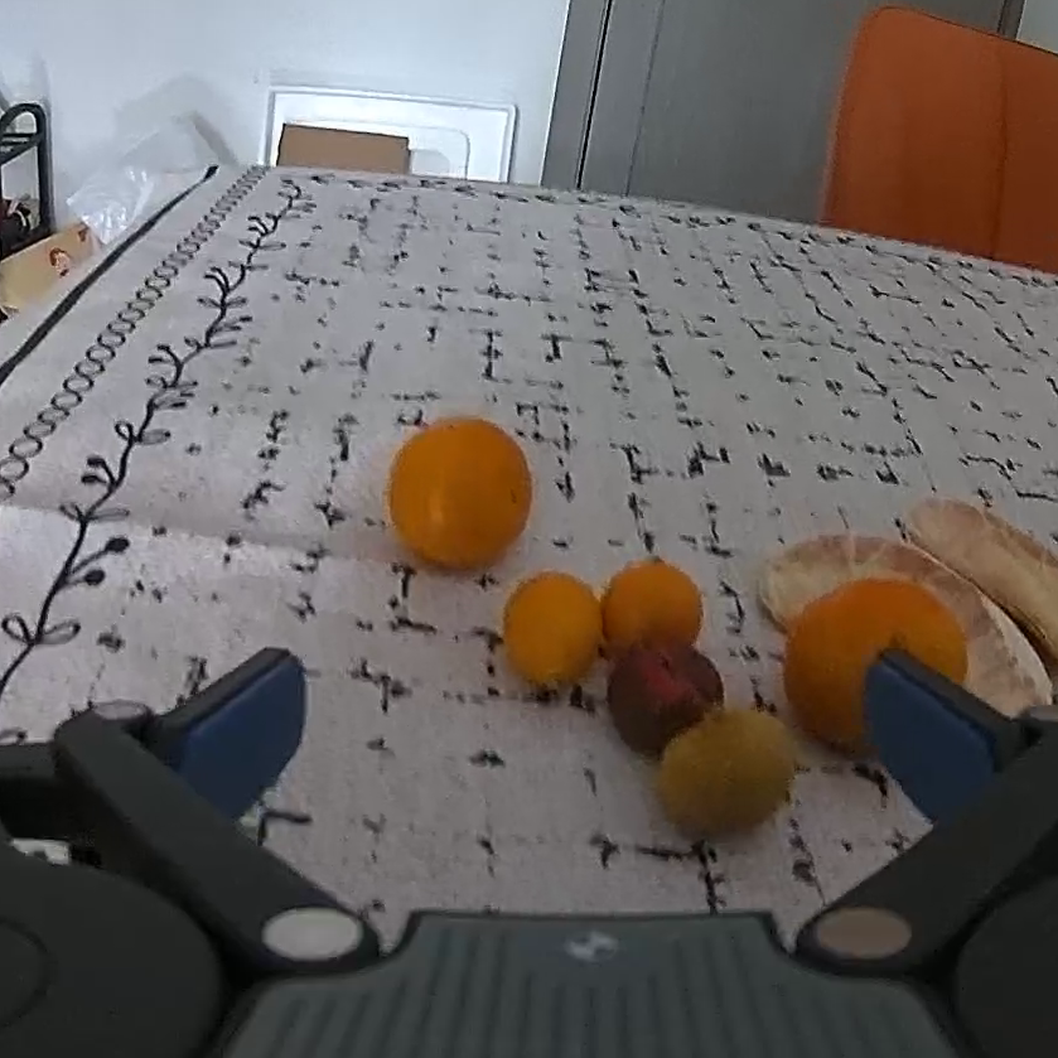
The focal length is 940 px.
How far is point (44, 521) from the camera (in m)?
0.219
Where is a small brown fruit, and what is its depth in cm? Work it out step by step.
Position in the image: (665, 685)
Edge pixels: (617, 726), (700, 654)
Size in pixels = √((700 − 617)² + (726 − 654)²) = 110 px
Real size ≈ 2.4 cm
Depth = focal length × real size / size in pixels = 940 × 2.4 / 110 = 20.5 cm
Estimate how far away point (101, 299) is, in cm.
33.6
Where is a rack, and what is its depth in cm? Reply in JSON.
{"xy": [20, 133], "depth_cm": 152.8}
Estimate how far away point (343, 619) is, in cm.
21.7
